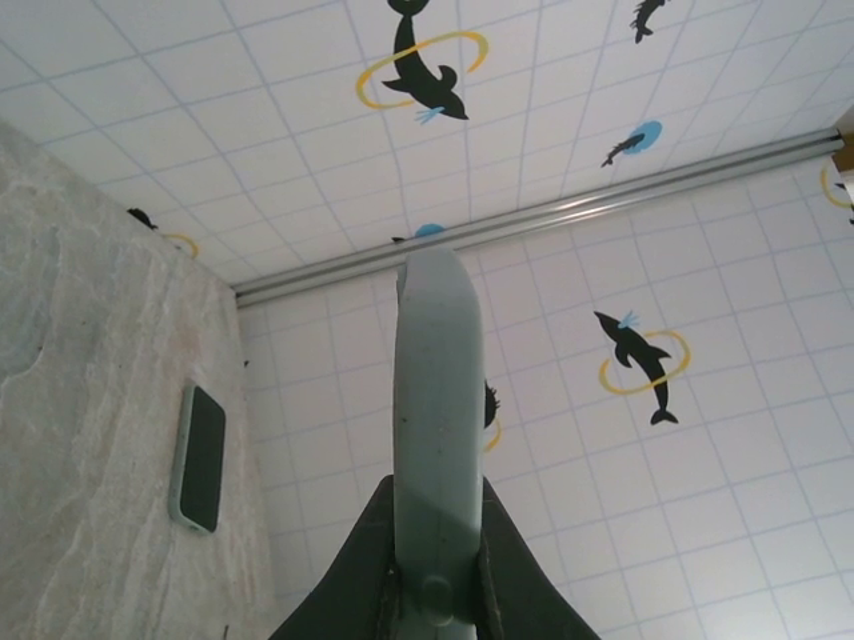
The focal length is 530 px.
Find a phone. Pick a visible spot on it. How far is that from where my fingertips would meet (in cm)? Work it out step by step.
Where the fingertips would meet: at (432, 502), depth ≈ 9.6 cm
Phone: at (196, 470), depth ≈ 52.7 cm
Ahead = object depth - fingertip depth = 52.7 - 9.6 = 43.1 cm
Right of the fingertips ≈ -23.3 cm
Down from the fingertips ≈ 11.6 cm
Straight-line distance = √(ahead² + right² + down²) = √(43.1² + (-23.3)² + 11.6²) = 50.3 cm
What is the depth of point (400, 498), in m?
0.07
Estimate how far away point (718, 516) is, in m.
0.70
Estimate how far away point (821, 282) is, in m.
0.76
